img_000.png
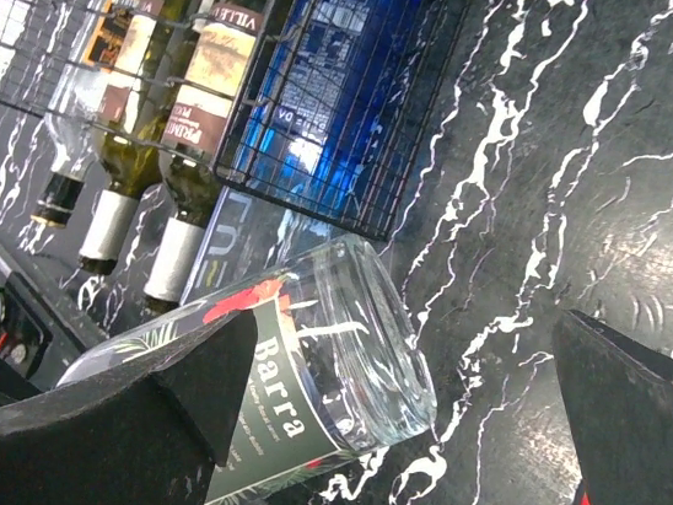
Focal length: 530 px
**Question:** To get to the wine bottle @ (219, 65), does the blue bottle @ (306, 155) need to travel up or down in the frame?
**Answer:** up

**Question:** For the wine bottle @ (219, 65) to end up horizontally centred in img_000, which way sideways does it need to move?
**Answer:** right

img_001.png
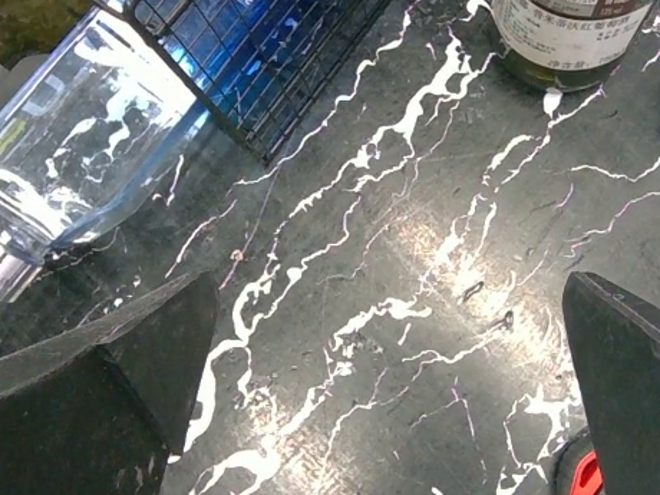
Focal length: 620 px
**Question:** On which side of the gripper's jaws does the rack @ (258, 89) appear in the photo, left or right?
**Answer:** left

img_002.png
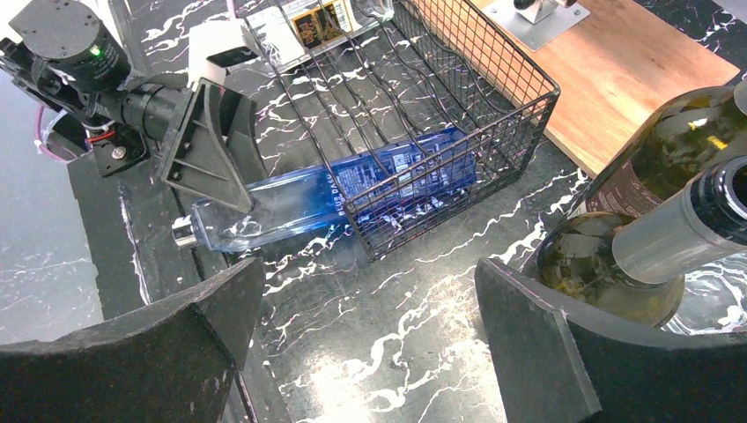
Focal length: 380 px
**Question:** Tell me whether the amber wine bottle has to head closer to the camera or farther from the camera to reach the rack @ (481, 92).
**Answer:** farther

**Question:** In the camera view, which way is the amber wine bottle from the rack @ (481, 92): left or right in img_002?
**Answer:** right

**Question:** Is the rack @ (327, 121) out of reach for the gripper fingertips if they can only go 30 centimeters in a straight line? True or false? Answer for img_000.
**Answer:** false

